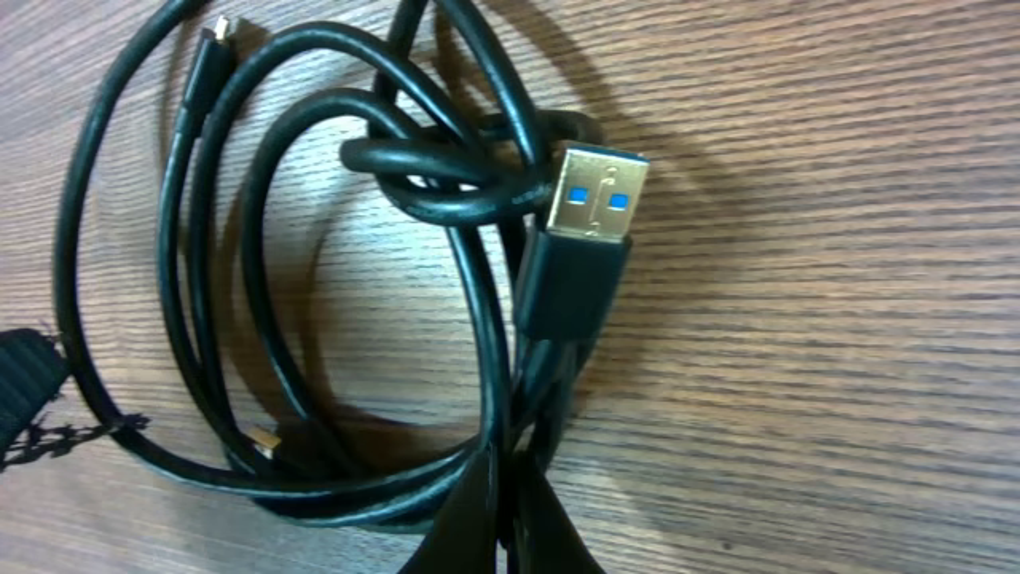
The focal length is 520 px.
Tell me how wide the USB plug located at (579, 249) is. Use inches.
Close to 0.6 inches.
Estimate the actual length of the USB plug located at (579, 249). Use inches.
around 1.2 inches
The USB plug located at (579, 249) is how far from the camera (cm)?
Roughly 7.7 centimetres.
